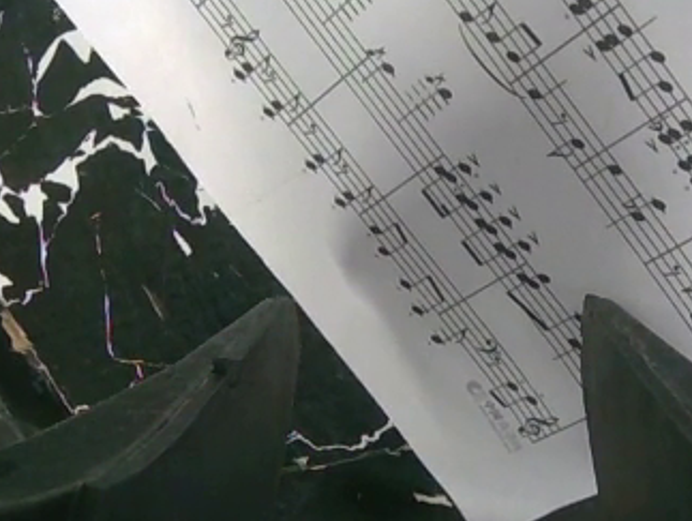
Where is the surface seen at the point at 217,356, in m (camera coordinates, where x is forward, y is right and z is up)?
(0.114, -0.017, -0.013)

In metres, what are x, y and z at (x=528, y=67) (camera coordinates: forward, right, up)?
(0.134, 0.030, 0.032)

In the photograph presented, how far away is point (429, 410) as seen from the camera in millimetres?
175

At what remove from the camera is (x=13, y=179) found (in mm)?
200

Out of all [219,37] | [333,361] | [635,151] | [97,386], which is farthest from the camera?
[97,386]

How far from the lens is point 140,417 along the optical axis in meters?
0.095

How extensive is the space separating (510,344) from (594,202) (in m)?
0.034

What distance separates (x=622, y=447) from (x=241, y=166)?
9.2 cm

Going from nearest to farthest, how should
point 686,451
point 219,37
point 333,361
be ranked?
point 686,451, point 219,37, point 333,361

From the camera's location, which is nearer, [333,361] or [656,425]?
[656,425]

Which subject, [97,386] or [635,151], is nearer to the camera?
[635,151]

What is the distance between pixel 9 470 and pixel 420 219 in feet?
0.302

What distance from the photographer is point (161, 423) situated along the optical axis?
0.302 feet

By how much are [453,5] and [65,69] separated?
3.42 inches

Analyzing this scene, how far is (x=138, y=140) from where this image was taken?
0.584 ft

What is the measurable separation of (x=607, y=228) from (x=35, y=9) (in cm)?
12.2

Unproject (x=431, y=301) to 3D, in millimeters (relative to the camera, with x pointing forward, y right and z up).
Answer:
(163, 17, -8)

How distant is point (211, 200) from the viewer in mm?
176

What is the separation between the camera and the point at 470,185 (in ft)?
0.486

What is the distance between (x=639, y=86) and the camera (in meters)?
0.127

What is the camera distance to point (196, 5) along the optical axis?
158mm

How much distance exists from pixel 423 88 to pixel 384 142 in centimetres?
1.3

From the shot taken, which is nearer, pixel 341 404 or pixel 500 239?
pixel 500 239
